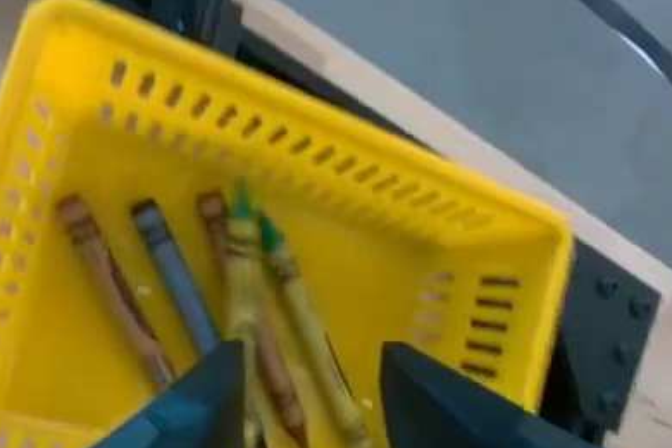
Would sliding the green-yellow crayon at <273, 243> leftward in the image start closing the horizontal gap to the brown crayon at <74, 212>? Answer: yes
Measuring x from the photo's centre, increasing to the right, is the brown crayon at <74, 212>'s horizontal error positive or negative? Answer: negative
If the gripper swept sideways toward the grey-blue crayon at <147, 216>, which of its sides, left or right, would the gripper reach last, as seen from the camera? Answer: left
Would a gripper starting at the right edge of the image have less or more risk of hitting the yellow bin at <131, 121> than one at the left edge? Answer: less
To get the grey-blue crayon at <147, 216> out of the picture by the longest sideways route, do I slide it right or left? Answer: right
